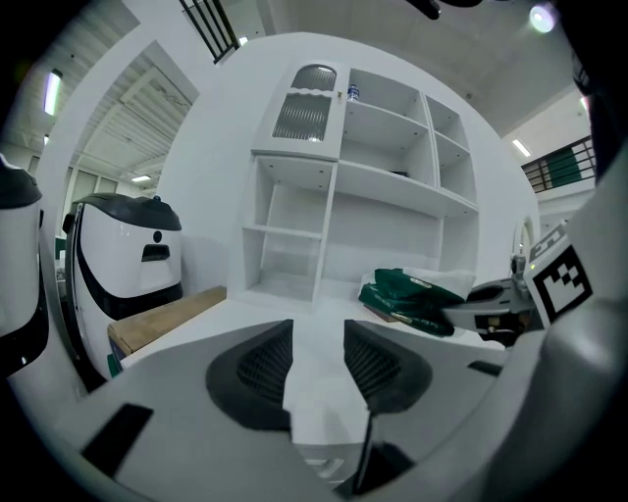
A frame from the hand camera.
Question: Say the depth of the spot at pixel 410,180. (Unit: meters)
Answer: Roughly 0.448m

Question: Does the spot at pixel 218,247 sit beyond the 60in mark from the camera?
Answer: No

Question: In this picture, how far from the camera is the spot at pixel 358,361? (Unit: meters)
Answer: Roughly 0.078m

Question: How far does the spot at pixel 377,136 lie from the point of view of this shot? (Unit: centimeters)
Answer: Roughly 60.4cm

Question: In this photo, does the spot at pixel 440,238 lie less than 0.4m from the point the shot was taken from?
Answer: No

